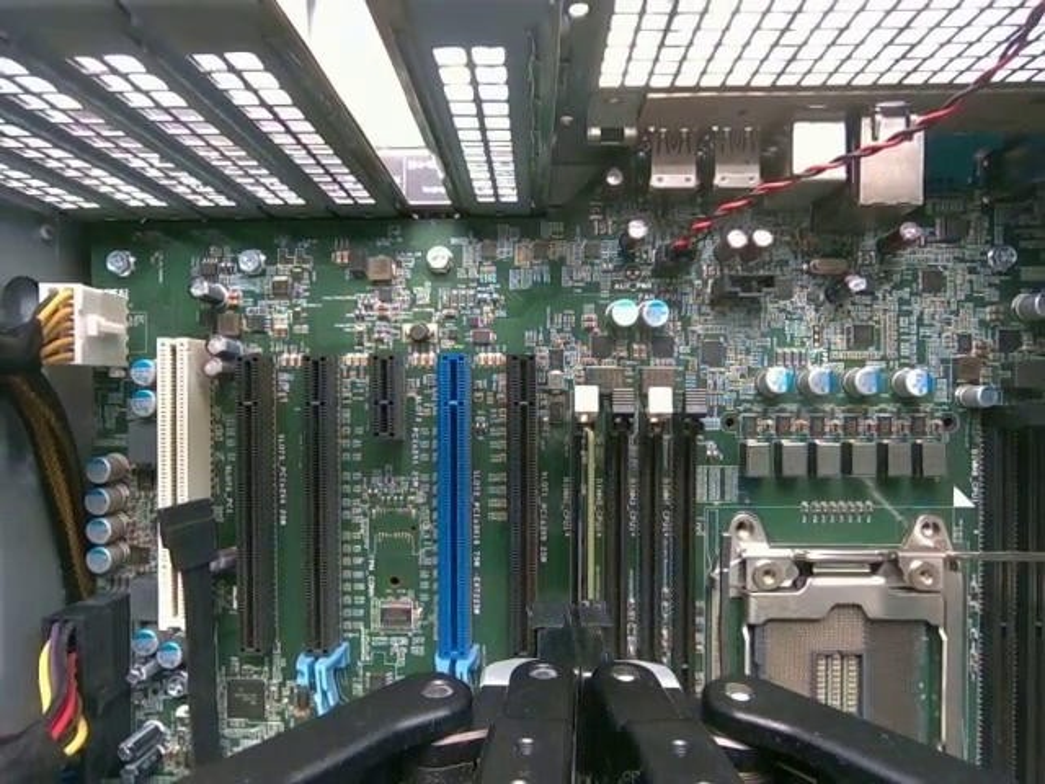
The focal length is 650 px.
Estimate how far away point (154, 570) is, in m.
0.202
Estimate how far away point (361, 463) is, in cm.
20.0
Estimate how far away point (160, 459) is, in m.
0.187
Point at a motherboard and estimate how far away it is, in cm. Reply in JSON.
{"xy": [451, 432], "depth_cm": 19.3}
